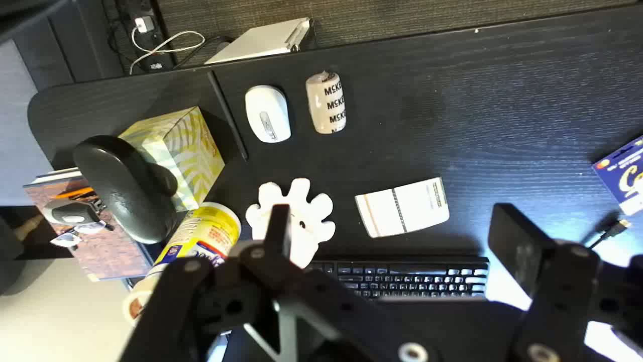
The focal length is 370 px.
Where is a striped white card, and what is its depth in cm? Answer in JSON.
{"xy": [402, 207], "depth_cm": 65.4}
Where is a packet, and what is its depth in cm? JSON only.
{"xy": [626, 173], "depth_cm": 59.1}
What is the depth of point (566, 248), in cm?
12.1
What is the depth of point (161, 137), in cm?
47.6
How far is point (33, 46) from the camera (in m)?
1.17
